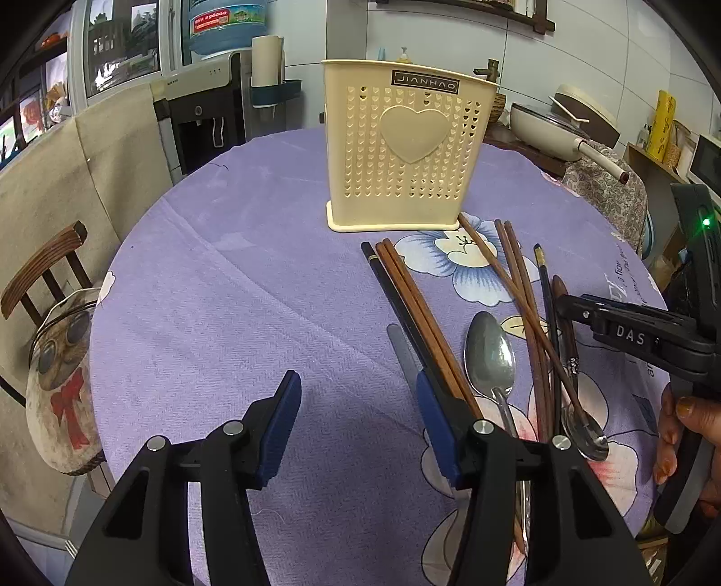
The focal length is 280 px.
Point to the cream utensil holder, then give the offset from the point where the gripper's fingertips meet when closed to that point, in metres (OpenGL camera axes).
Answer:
[401,148], offset (0.033, 0.157, -0.062)

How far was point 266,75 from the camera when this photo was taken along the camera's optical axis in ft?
1.764

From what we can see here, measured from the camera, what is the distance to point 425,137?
18.6 centimetres

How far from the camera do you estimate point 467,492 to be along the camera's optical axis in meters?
0.110

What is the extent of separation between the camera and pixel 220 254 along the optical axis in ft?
0.733

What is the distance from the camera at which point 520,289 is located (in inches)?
8.05

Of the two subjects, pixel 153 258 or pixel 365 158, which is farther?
pixel 153 258

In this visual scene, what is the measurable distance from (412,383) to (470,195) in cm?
27.7

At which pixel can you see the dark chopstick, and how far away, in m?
[397, 301], 0.191 m

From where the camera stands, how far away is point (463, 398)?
0.143 meters

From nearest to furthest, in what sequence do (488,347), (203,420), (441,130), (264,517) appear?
(264,517) → (203,420) → (488,347) → (441,130)

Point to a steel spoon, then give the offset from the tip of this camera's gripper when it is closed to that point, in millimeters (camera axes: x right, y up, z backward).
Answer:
(489, 352), offset (79, 5, -24)

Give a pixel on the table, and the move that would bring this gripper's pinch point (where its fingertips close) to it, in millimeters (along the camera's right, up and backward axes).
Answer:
(235, 279), offset (-99, 54, -73)

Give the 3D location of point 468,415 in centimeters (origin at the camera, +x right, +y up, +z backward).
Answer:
(3.6, -3.7, -8.2)

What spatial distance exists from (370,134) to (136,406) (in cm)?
25.5

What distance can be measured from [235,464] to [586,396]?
21.5 cm

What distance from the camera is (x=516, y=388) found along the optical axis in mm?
150

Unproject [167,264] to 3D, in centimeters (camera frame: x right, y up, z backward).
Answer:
(-18.3, 3.7, -21.5)

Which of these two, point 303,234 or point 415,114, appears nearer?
point 415,114

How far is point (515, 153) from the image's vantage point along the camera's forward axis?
1.559 ft
